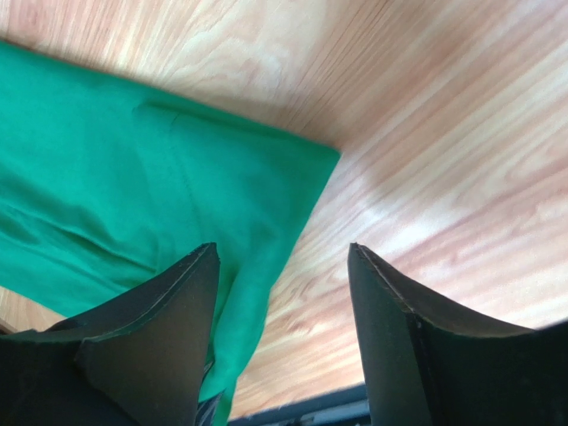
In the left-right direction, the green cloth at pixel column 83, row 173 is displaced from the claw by 11.2 cm left.
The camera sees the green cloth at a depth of 21.3 cm.
